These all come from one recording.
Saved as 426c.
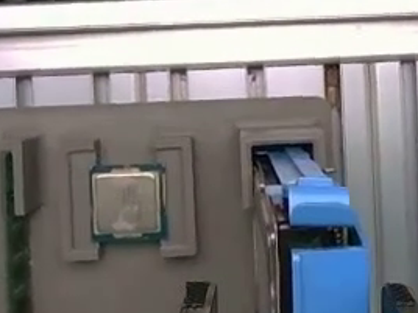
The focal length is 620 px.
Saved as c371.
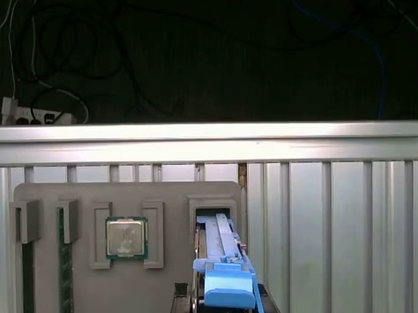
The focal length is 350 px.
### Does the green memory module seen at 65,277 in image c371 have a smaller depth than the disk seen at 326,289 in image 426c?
No

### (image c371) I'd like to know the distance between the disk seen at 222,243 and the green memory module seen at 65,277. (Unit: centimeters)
18.2 centimeters

